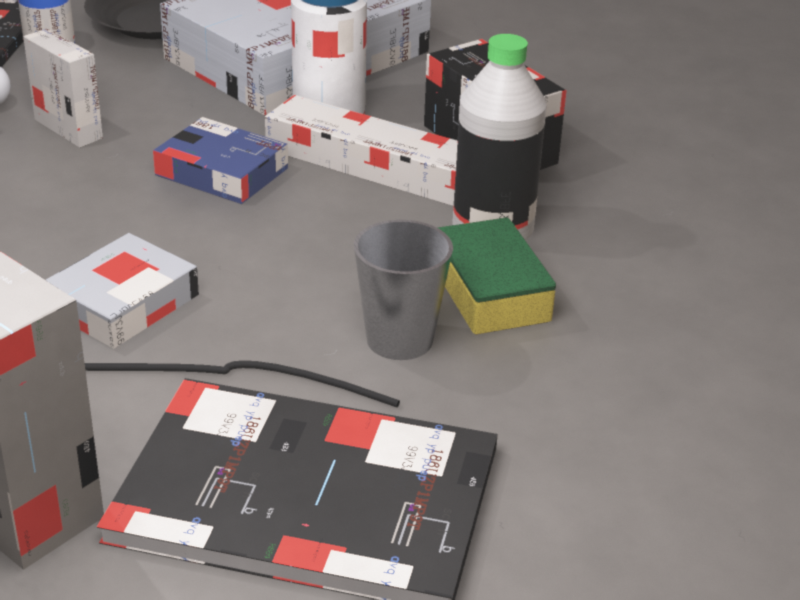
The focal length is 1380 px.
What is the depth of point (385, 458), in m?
0.902
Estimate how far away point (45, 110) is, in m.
1.271
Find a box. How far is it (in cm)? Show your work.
Pixel: (221, 160)
Edges: (164, 142), (275, 177)
Size in the image = √((275 - 164)² + (177 - 142)²) = 116 px
Actual size ≈ 10.2 cm
Depth = focal length · actual size / size in the image = 1380 · 10.2 / 116 = 121.3 cm
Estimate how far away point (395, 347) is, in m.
1.003
